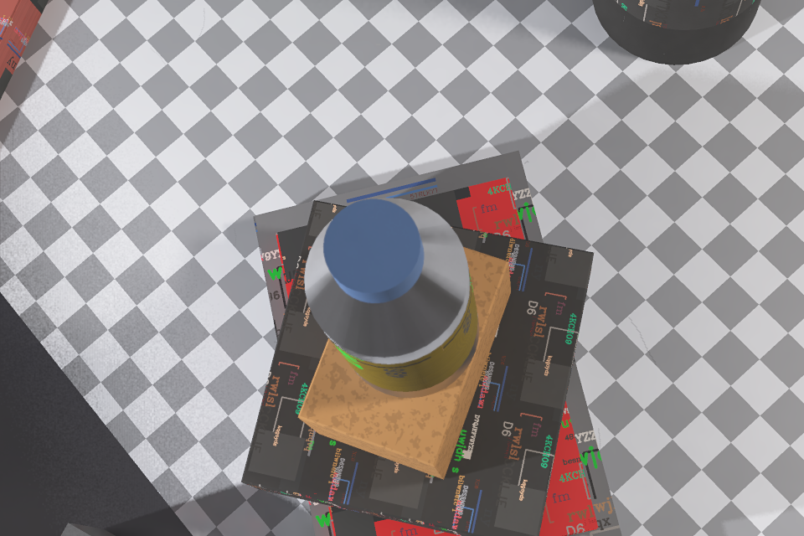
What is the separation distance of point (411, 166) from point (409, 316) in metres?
0.253

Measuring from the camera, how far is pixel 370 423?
470 millimetres

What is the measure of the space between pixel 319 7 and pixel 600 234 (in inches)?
7.82

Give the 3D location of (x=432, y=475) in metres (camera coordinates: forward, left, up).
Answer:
(0.511, -0.013, -0.088)

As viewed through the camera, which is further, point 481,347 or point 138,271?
point 138,271

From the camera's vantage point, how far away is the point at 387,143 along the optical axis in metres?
0.630

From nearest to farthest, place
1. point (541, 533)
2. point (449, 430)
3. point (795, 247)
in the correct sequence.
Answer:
point (449, 430)
point (541, 533)
point (795, 247)

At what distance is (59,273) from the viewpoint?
63.1 centimetres

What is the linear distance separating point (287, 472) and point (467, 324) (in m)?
0.139

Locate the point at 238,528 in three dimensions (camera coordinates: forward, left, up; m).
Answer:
(0.585, 0.080, -0.127)

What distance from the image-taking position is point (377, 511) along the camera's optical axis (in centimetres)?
51.1

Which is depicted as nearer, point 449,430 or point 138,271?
point 449,430

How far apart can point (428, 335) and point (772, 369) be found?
25.5 centimetres

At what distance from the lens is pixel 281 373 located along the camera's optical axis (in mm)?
531

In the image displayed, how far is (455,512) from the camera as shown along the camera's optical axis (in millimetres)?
507

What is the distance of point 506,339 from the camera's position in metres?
0.525

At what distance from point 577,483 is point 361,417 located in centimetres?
12.5

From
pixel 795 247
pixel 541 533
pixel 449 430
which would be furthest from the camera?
pixel 795 247

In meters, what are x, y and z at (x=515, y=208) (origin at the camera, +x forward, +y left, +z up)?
(0.580, -0.055, 0.029)

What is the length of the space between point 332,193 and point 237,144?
59 mm

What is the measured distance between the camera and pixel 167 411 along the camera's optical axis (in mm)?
604

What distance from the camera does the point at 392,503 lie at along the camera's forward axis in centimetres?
51.1
